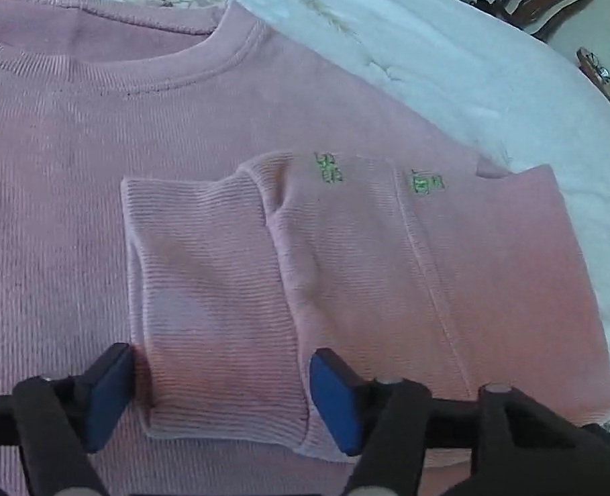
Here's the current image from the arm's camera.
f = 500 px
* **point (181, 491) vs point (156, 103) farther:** point (156, 103)
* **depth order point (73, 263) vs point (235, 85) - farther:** point (235, 85)
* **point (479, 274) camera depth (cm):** 24.0
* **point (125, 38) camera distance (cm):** 21.8
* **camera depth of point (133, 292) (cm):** 15.4
